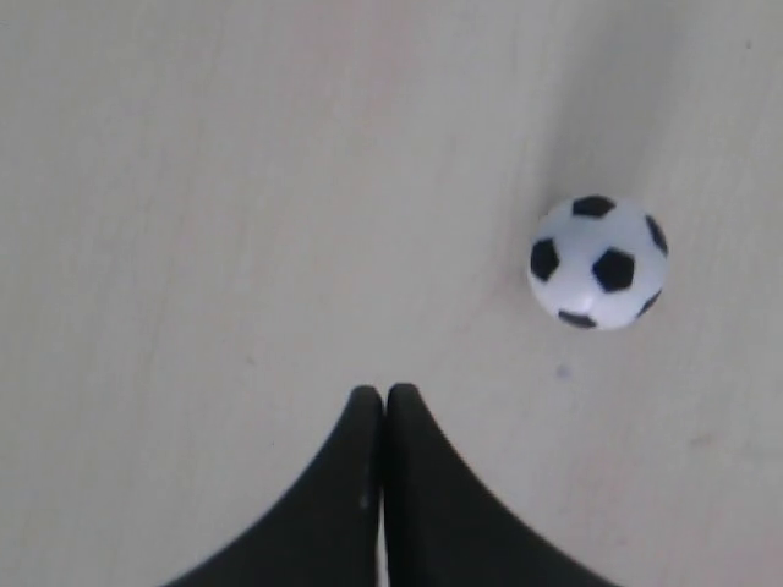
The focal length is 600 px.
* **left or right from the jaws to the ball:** Right.
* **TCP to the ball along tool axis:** 3.6 centimetres.
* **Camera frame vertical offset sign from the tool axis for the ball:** Up.
